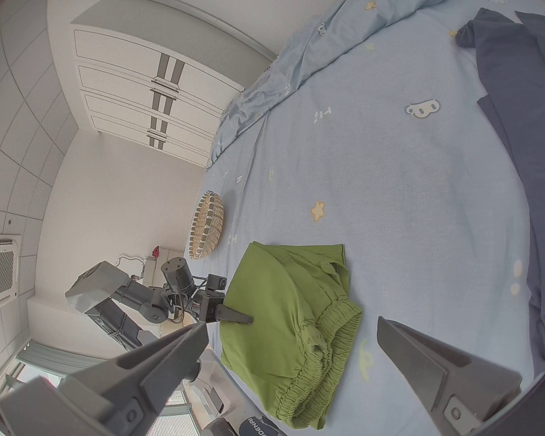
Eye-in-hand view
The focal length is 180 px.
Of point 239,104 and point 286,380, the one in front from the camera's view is point 286,380.
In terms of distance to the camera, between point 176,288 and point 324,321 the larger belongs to point 176,288.
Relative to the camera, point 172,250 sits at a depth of 313.4 cm.
